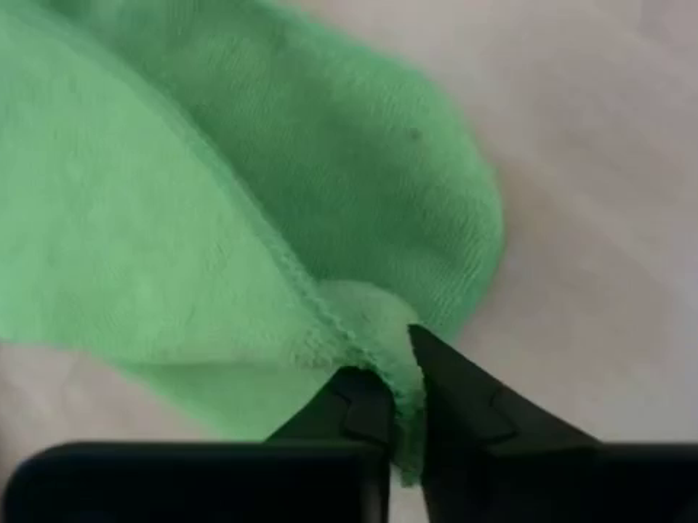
The depth at the point at (447, 125) is 5.5 inches.
The depth at the point at (563, 366) is 5.8 inches.
The depth at the point at (262, 176) is 6.1 inches.
